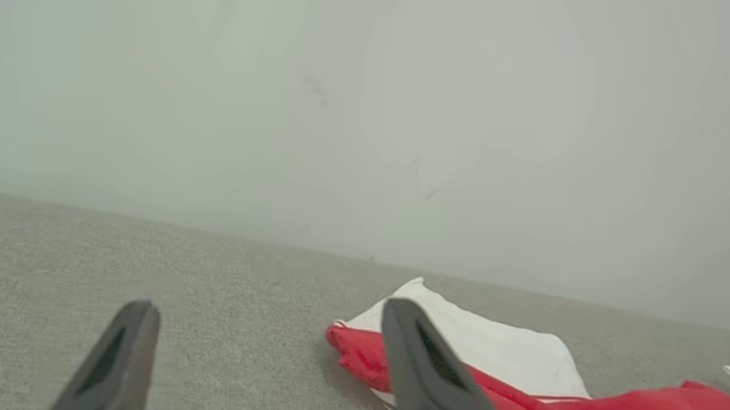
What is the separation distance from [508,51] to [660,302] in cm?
42.0

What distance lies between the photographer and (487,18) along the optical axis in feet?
1.84

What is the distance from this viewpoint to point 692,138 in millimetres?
688

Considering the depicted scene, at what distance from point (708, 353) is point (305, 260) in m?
0.34

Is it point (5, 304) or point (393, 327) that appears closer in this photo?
point (393, 327)

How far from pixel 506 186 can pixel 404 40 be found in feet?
0.67

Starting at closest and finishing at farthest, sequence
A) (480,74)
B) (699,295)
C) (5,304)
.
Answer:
(5,304) < (480,74) < (699,295)

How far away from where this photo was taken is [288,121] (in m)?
0.55

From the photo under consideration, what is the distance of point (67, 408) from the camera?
7.0 centimetres

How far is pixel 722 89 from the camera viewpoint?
668mm

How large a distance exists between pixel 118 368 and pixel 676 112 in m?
0.70

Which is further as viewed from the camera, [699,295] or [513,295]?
[699,295]

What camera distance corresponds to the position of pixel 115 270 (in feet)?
0.95

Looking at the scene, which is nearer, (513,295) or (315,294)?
(315,294)

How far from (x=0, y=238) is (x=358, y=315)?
0.21m

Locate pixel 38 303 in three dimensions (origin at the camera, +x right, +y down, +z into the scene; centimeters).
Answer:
(-15.2, 4.6, 24.1)

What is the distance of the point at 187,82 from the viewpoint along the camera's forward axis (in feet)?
1.67

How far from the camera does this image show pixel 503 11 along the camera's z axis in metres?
0.56

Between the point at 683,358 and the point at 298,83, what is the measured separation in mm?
381

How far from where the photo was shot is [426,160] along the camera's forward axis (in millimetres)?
612

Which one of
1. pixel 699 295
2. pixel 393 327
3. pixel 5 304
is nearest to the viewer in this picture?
pixel 393 327

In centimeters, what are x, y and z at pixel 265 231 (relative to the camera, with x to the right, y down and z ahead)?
(-10.6, 2.9, 59.8)

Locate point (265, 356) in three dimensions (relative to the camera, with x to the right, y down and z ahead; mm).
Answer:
(-47, 73, 265)
